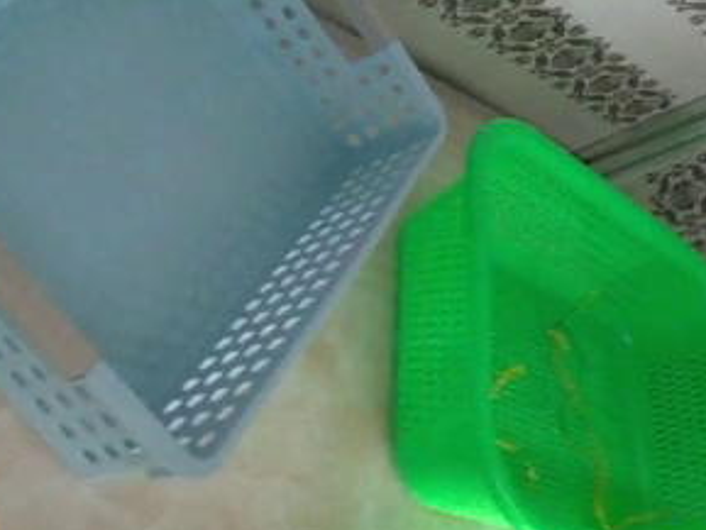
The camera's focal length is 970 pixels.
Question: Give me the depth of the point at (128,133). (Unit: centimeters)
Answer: 50.6 cm

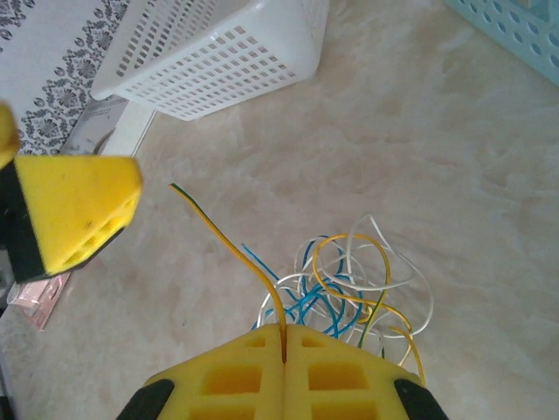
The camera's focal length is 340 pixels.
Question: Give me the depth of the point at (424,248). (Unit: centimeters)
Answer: 20.5 cm

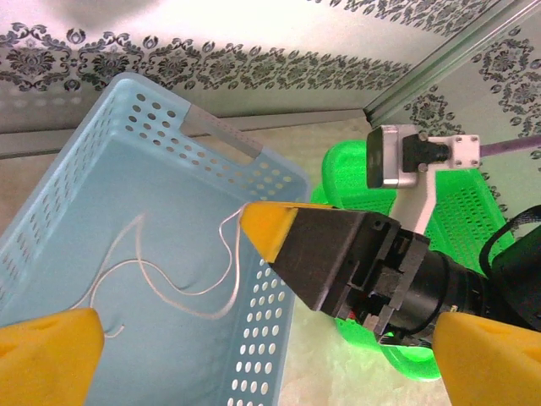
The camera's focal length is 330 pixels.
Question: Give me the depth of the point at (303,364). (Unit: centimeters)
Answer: 36.1 cm

